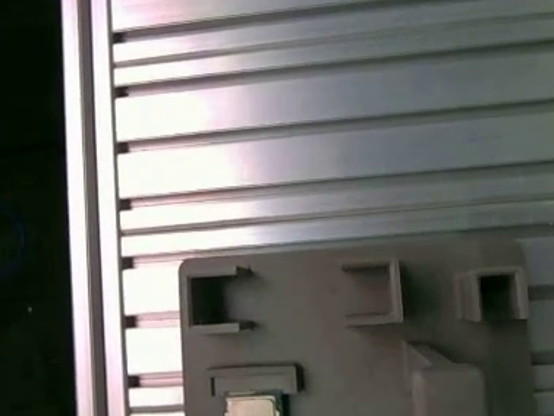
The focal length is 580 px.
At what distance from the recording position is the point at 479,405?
215 mm

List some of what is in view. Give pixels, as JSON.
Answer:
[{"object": "plate", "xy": [409, 327]}]

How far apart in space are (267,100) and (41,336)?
109.6 centimetres

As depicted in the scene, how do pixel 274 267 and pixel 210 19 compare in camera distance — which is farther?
pixel 210 19

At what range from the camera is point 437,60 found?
386mm

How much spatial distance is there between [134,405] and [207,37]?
0.26 m

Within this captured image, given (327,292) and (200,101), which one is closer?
(327,292)

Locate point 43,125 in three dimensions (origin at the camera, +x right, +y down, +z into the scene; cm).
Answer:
(-53.7, -18.9, 135.7)

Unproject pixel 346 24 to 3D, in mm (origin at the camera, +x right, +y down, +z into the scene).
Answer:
(47, -124, 398)

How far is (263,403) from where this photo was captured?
0.35 m

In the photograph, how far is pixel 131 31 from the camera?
1.378 feet

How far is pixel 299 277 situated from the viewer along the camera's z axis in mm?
372

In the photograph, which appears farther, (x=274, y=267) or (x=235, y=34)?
(x=235, y=34)

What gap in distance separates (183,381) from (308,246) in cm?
12.0

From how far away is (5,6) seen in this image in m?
1.41

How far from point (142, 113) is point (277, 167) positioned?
0.338ft

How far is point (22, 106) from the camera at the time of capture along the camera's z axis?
1.37m

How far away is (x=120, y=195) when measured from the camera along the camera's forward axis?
403mm
